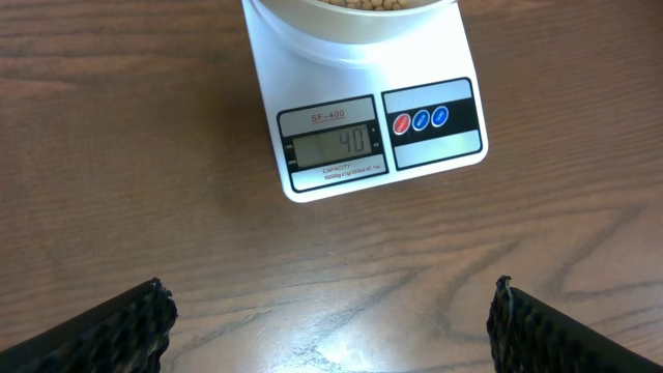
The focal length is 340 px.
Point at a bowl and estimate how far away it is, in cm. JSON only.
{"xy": [337, 24], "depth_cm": 16.3}
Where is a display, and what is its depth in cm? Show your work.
Location: (339, 144)
Edges: (295, 153), (369, 138)
Apparent span = sqrt((369 - 295)**2 + (153 - 138)**2) = 76 px
Real span ~ 5.1 cm
Depth = focal length * real span / apparent span = 340 * 5.1 / 76 = 22.8 cm
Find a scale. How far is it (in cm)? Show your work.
Location: (374, 109)
Edges: (264, 103), (470, 59)
Apparent span = sqrt((470 - 264)**2 + (103 - 59)**2) = 211 px
Real span ~ 14.8 cm
Depth = focal length * real span / apparent span = 340 * 14.8 / 211 = 23.8 cm
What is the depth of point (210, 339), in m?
0.224
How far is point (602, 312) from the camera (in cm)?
25.8
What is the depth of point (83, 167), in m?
0.224
